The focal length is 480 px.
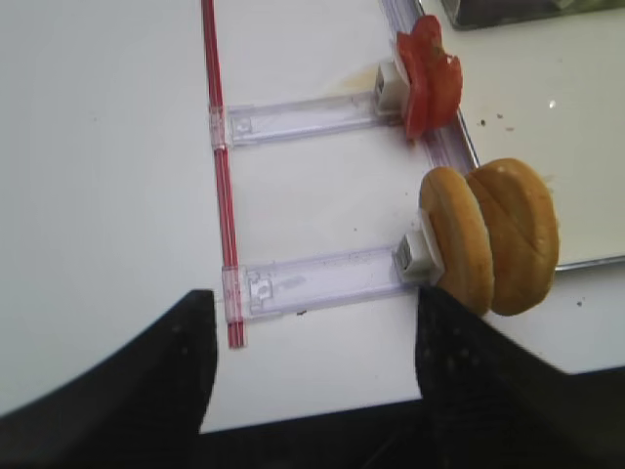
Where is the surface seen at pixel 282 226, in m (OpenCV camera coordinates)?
(-0.023, 0.010, 0.349)

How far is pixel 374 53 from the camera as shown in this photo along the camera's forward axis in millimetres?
417

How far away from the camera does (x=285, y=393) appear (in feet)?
0.993

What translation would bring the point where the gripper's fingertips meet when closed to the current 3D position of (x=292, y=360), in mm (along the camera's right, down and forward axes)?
(-15, 68, 190)

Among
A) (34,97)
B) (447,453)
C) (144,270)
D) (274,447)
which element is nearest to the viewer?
(447,453)

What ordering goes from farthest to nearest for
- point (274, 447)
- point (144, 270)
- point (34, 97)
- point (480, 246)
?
point (34, 97)
point (144, 270)
point (274, 447)
point (480, 246)

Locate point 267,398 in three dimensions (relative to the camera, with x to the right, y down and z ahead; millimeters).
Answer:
(-29, 117, 302)

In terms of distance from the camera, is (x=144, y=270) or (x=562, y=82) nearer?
(x=144, y=270)

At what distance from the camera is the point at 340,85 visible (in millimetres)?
403

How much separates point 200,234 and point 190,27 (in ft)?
0.669

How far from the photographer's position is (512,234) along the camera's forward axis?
0.850 ft

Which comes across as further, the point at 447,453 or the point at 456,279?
the point at 456,279

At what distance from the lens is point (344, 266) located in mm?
335

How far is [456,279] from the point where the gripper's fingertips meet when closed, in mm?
162

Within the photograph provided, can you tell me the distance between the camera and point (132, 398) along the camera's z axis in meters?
0.071

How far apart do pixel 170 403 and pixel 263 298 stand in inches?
9.41

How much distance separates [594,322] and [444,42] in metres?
0.253

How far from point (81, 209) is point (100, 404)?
0.324 m

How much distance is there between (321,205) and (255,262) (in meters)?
0.065

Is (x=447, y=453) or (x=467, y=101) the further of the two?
(x=467, y=101)

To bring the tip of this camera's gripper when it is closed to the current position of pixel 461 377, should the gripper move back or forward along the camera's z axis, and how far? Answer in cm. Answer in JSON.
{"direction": "back", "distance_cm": 3.0}

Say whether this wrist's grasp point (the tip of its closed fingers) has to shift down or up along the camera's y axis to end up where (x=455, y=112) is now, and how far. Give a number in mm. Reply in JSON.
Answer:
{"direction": "up", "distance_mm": 97}

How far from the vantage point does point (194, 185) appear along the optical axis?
1.197 ft

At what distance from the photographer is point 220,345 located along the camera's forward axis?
0.315 metres

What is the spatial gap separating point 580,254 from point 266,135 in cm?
24.6

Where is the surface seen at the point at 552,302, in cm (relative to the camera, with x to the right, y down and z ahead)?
(16.0, 6.0, 32.3)

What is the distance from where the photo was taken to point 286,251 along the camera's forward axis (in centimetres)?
34.1
